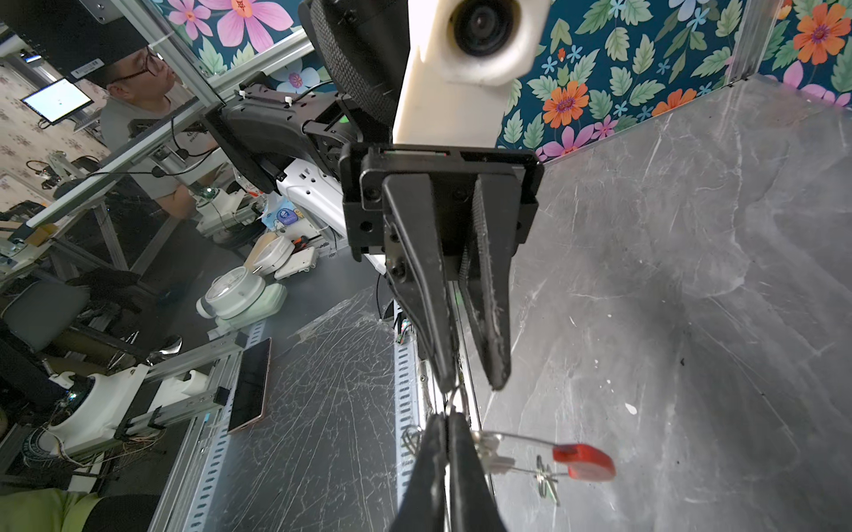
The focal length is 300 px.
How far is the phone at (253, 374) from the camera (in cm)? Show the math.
Physical size ≈ 15.7 cm
Edges: (245, 426), (259, 343)
Apparent size = sqrt((259 - 245)^2 + (426 - 343)^2) = 84 px
Depth = focal length * physical size / apparent size = 300 * 15.7 / 84 = 56.1 cm
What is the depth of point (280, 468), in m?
0.47
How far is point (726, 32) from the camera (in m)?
0.62
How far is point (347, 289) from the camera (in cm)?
66.5
